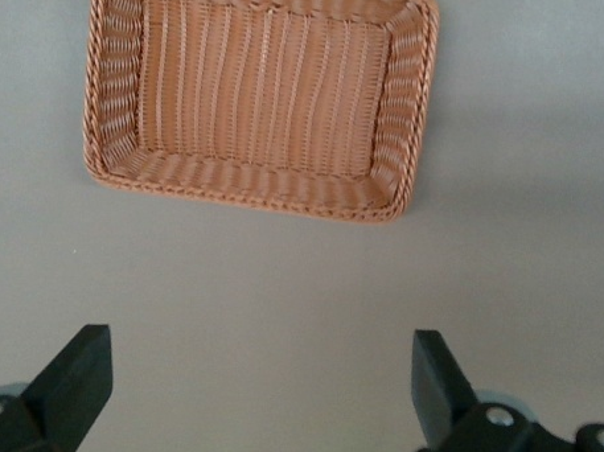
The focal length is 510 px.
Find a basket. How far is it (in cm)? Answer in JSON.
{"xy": [261, 82], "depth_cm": 57.6}
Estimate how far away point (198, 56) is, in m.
0.57
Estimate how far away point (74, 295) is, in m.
0.63
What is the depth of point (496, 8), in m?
0.56
